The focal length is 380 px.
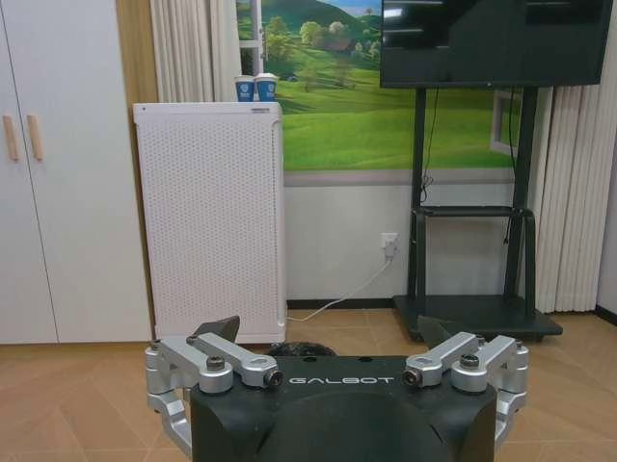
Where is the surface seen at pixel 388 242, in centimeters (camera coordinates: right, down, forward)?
(42.5, 3.2, 206.6)

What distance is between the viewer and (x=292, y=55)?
1866 millimetres

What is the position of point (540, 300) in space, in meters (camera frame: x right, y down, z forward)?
(1.223, 0.344, 2.001)

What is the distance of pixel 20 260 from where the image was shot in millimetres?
1557

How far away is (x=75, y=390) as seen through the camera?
1434 mm

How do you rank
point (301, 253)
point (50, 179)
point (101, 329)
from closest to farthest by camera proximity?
point (50, 179), point (101, 329), point (301, 253)

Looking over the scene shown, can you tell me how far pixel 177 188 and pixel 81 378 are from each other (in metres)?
0.857

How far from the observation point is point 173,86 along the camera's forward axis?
175.6 centimetres

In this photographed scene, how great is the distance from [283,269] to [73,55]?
113.8cm

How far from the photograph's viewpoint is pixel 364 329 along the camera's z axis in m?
1.916

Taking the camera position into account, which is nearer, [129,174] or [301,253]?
[129,174]

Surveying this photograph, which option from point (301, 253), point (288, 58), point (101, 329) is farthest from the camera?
point (301, 253)

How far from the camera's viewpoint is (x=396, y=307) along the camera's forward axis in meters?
2.004

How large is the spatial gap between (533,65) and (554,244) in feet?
2.914

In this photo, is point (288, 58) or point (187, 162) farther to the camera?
point (288, 58)

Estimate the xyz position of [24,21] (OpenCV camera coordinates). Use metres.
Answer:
(-1.028, -0.776, 1.366)

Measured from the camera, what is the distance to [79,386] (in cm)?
146.1

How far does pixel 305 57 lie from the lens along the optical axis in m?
1.869

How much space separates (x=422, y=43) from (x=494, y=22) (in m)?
0.312

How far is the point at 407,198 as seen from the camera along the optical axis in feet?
6.667

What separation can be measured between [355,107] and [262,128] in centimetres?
66.1

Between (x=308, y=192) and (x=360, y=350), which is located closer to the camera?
(x=360, y=350)

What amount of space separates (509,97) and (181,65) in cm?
161.8
